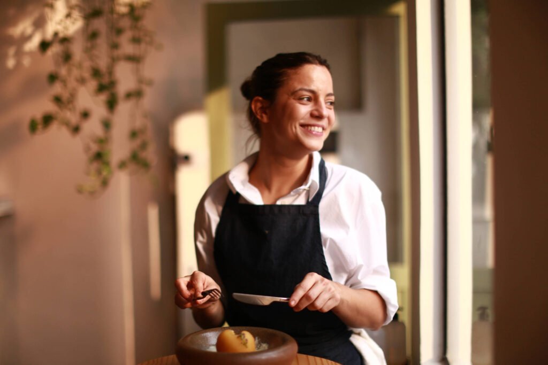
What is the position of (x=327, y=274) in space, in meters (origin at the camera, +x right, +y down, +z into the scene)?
(0.12, 0.21, 1.32)

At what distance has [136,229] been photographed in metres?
2.82

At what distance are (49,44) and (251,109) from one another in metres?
1.42

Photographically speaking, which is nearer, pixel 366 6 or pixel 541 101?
pixel 541 101

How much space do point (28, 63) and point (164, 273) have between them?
119cm

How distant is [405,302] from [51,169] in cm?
175

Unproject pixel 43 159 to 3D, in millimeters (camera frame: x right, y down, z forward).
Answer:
(-1108, -110, 2828)

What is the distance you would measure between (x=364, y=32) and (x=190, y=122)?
90 cm

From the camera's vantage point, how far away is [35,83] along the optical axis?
281cm

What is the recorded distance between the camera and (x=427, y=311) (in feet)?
5.80

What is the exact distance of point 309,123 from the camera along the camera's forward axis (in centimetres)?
131

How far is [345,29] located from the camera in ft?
8.00

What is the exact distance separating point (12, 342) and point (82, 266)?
51 centimetres

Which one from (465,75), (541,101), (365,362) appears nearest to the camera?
(541,101)

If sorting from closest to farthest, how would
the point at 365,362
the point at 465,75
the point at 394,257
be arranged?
the point at 365,362 → the point at 465,75 → the point at 394,257

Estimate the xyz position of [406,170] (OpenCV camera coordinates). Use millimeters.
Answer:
(549, -51, 2436)

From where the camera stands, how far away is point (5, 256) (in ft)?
9.30

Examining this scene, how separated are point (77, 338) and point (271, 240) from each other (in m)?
1.92

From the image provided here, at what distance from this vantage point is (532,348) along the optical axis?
3.37 feet

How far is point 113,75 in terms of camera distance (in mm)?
2740

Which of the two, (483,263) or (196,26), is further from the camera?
(196,26)

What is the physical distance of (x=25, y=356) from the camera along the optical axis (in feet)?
9.48

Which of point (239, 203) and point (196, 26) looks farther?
point (196, 26)
